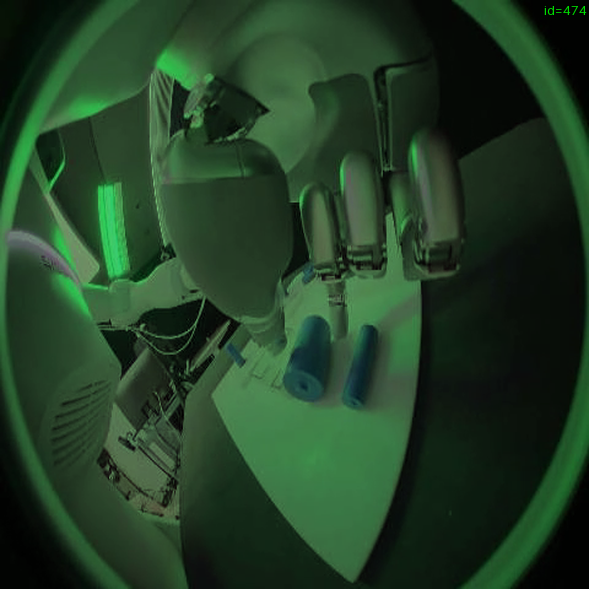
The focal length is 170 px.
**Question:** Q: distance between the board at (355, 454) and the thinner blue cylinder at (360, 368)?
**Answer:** Approx. 4.3 centimeters.

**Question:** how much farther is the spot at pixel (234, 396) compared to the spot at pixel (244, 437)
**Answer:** Approx. 8.6 centimeters.

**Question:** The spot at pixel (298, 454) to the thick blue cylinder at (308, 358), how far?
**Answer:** Approx. 5.9 centimeters.

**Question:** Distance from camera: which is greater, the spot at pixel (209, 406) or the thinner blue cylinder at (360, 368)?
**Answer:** The spot at pixel (209, 406).

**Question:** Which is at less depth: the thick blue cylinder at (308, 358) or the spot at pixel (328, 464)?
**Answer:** The spot at pixel (328, 464).

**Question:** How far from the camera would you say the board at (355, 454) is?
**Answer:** Approx. 7.4 centimeters.

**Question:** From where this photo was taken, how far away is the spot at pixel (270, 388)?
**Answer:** Approx. 18.5 centimeters.

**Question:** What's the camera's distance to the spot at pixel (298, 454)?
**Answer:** Approx. 9.9 centimeters.

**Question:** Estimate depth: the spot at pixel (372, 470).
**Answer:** Approx. 6.1 centimeters.

